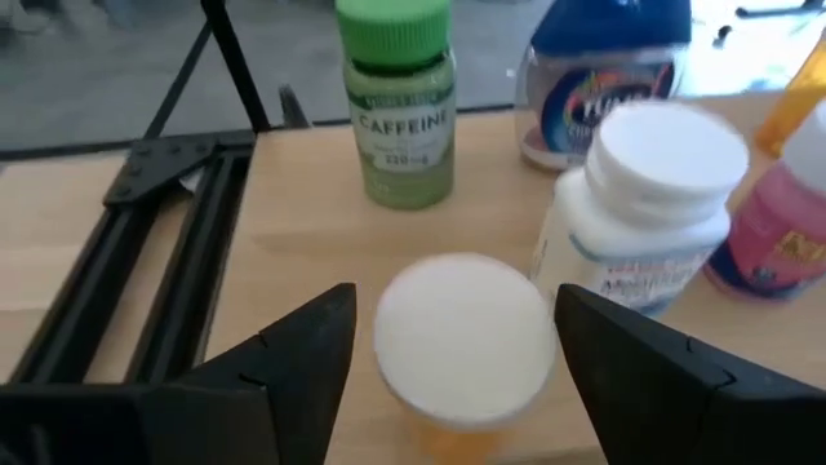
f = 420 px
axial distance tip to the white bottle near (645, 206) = 1.2 centimeters.
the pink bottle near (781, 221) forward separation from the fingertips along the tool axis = 4.1 centimeters.
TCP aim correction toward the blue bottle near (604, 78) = 7.1 centimeters right and 5.8 centimeters up.
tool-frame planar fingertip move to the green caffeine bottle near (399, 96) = 1.7 centimeters left and 5.1 centimeters up.
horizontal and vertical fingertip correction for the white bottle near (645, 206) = 5.2 centimeters right and 2.5 centimeters up.
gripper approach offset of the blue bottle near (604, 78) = 9.6 centimeters.
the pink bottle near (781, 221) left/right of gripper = Right.
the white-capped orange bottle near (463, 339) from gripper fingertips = 1.0 centimeters.
